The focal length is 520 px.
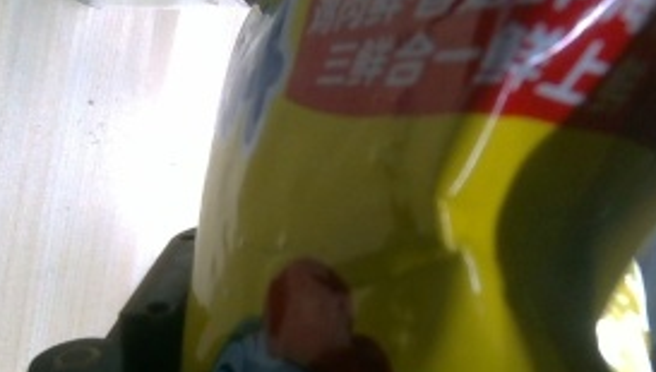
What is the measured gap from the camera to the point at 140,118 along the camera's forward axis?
21.8 cm

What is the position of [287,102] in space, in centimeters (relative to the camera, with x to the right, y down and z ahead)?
(-0.5, -1.0, 6.3)

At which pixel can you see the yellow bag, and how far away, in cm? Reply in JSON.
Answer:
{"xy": [472, 236], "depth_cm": 5.2}

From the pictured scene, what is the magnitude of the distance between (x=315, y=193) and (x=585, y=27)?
31 millimetres

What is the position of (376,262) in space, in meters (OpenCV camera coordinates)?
(0.005, 0.008, 0.055)

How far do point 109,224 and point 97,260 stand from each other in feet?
0.05

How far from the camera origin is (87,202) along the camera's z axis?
0.636 feet

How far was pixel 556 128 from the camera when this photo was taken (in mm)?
54

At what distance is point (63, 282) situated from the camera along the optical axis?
0.19 meters

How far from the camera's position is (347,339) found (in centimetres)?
5.5

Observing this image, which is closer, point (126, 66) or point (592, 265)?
point (592, 265)

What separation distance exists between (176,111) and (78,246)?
0.260 ft

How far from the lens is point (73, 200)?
18.7 cm

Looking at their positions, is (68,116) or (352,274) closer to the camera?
(352,274)

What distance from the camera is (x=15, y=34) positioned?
0.511 ft

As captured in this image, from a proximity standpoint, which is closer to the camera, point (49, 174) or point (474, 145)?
point (474, 145)

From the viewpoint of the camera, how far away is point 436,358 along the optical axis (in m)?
0.05

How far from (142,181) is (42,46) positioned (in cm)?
7.4
